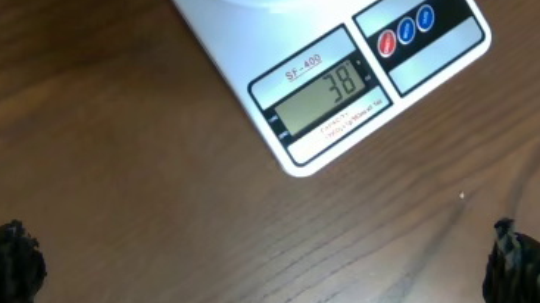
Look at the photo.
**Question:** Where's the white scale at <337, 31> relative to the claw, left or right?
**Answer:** right

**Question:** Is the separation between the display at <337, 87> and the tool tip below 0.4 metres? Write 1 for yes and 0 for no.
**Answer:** 1

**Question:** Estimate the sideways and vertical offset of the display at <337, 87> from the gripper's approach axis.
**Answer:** right 0.040 metres, then down 0.046 metres

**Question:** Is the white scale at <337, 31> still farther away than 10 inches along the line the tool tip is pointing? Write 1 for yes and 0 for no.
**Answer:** 0

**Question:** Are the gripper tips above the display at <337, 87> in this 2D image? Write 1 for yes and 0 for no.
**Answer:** 0

